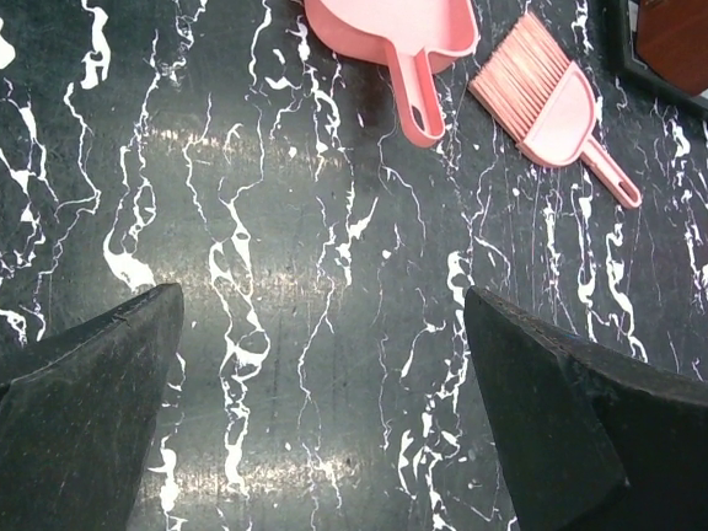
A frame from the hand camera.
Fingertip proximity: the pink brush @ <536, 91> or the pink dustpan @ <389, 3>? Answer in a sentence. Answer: Among the pink brush @ <536, 91> and the pink dustpan @ <389, 3>, the end effector's fingertips are closer to the pink dustpan.
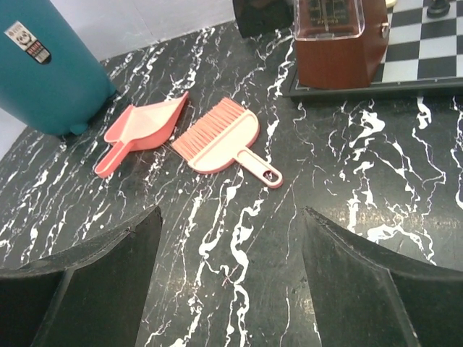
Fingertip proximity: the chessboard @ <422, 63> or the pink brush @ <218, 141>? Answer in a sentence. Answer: Among the chessboard and the pink brush @ <218, 141>, the end effector's fingertips are closer to the pink brush.
